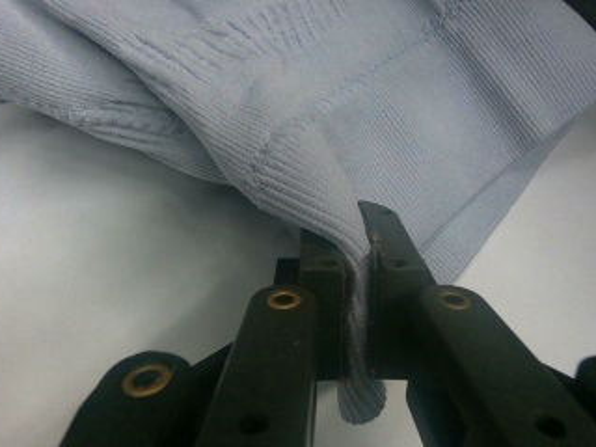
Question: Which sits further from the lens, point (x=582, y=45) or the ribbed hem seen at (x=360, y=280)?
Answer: point (x=582, y=45)

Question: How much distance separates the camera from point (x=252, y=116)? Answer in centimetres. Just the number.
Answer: 9.9

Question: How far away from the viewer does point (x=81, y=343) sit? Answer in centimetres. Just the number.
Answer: 11.0

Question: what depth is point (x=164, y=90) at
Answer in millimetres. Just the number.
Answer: 96

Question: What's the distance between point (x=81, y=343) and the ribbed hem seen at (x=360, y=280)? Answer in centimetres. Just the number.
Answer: 7.8

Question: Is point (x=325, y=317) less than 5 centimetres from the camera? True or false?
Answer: False.

